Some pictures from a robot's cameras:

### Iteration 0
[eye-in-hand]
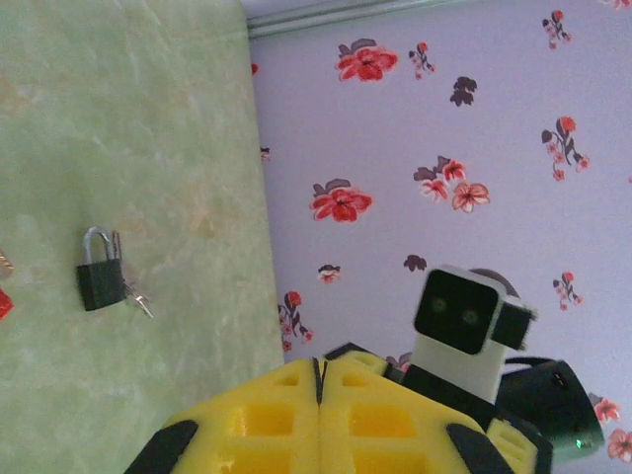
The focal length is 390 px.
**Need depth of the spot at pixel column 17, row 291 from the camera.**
Roughly 0.194 m.


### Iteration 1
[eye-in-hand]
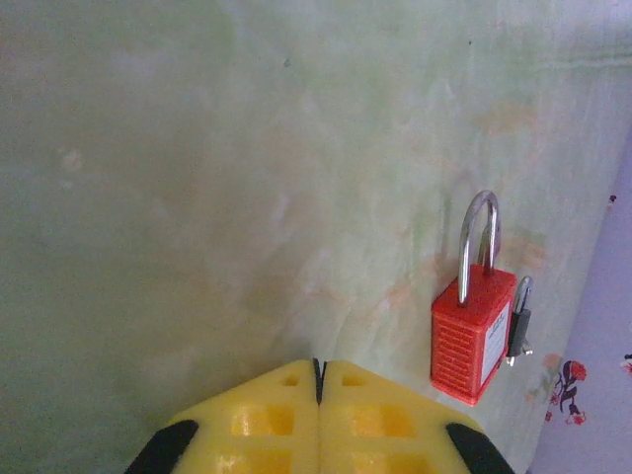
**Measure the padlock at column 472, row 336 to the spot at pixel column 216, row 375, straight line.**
Roughly 0.105 m.


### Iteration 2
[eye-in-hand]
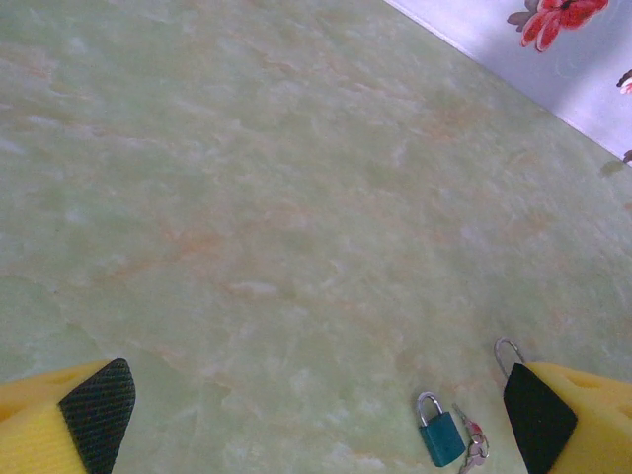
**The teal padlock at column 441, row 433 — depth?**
Roughly 0.244 m.

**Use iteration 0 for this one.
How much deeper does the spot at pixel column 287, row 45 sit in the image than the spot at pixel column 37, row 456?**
Roughly 0.571 m.

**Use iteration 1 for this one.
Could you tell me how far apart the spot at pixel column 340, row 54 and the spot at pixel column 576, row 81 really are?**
Roughly 0.249 m.

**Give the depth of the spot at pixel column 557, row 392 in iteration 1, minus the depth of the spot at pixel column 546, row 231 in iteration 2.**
0.232 m.

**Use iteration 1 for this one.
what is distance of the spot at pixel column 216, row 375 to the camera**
Roughly 0.078 m.

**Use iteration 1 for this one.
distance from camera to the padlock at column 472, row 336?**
Roughly 0.146 m.

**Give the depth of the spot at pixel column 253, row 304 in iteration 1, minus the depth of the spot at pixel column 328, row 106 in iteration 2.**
-0.270 m.

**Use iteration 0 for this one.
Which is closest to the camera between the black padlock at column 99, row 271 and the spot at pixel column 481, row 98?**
The black padlock at column 99, row 271.

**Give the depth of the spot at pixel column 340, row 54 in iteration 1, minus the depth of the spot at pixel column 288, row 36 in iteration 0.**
-0.680 m.

